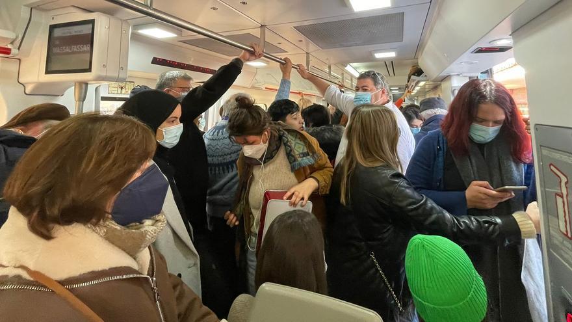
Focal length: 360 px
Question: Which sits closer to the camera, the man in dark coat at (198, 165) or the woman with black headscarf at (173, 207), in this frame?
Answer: woman with black headscarf

